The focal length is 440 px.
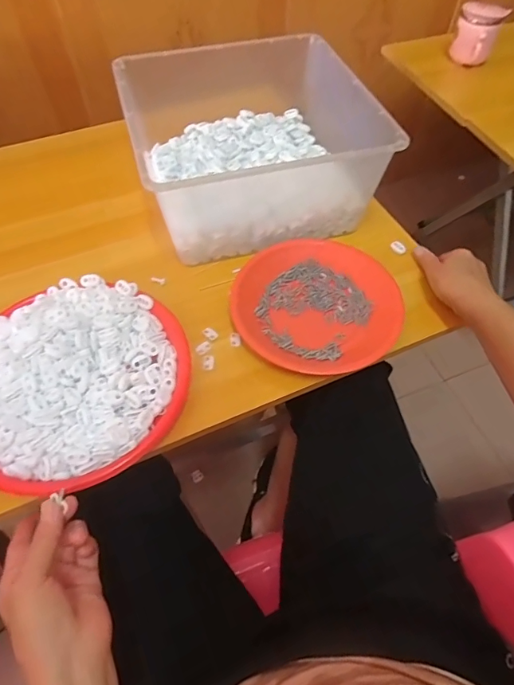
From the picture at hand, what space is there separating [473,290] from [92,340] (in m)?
0.412

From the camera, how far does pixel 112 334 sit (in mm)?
484

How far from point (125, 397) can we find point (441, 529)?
0.363 m

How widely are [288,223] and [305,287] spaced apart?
0.285 feet

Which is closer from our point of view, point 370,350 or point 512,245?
point 370,350

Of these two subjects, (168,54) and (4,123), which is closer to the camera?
(168,54)

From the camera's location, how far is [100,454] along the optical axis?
41.2cm

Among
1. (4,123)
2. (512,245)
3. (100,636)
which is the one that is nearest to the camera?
(100,636)

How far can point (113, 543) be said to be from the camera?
52.3 centimetres

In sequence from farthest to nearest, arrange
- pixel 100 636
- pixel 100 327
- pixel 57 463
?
pixel 100 327
pixel 57 463
pixel 100 636

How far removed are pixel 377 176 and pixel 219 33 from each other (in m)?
0.570

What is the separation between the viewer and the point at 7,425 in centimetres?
41.5

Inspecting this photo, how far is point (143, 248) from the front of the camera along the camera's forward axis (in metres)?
0.606

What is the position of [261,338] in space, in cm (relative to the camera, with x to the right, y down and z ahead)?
(0.5, -0.5, 50.0)

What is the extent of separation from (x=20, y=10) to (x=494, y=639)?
1.077 meters

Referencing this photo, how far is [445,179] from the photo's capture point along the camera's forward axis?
3.503 feet

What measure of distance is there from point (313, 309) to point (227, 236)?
0.463 ft

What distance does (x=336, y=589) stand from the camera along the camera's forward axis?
1.569 feet

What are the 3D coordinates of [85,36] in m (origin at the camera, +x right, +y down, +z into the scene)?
(-0.310, -0.554, 0.789)

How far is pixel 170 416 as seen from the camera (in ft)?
1.498

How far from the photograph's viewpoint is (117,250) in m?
0.608

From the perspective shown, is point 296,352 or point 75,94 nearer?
point 296,352

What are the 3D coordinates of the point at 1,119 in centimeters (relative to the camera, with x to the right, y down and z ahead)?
(-48.6, -42.4, 83.2)
